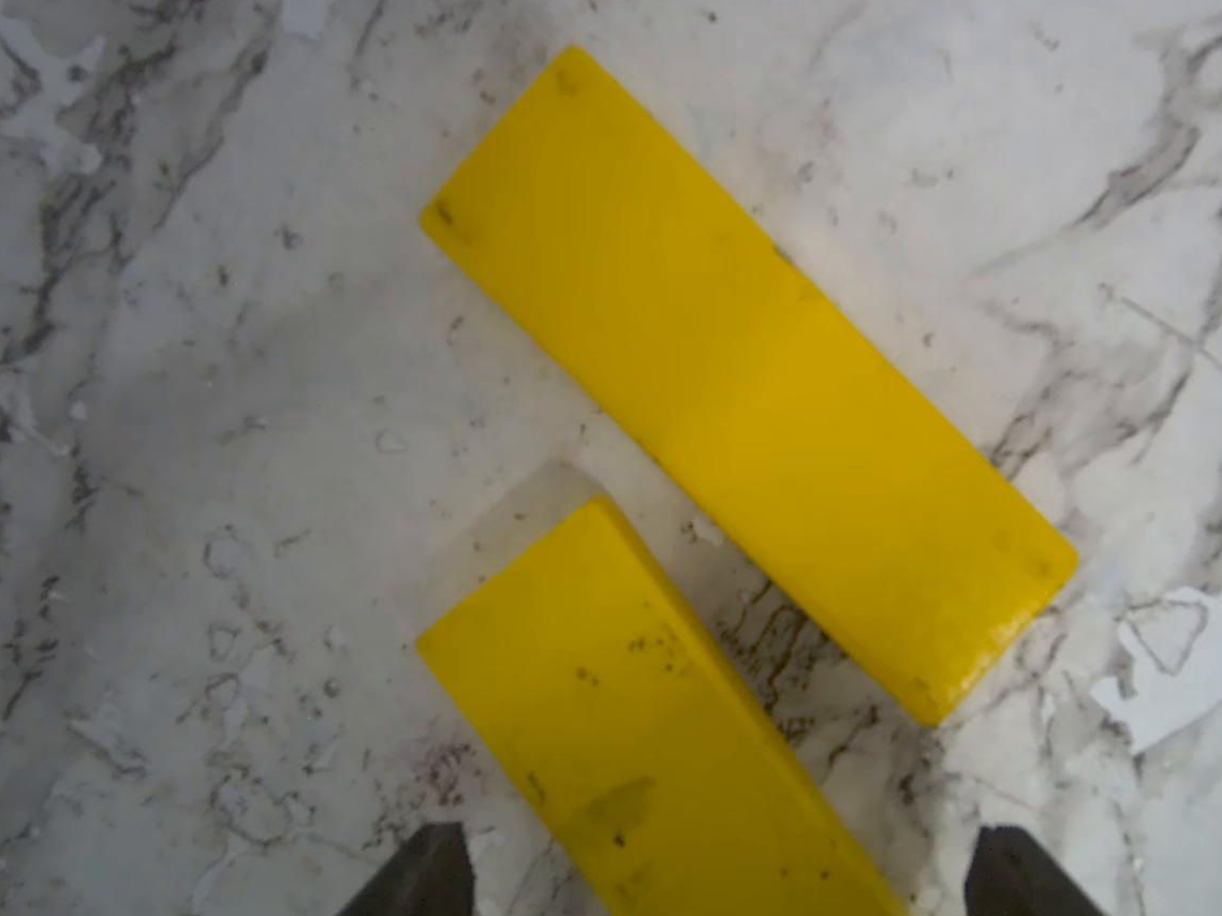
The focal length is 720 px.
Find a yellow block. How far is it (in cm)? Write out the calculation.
Position in the image: (584, 217)
Edge pixels: (494, 130), (1008, 645)
Apparent size = √((1008 - 494)² + (645 - 130)²) = 728 px
True size ≈ 9.0 cm
Distance from the camera = focal length × true size / apparent size = 720 × 9.0 / 728 = 8.9 cm
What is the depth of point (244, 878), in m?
0.109
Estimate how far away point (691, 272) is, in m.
0.092
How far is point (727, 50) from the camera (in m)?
0.107
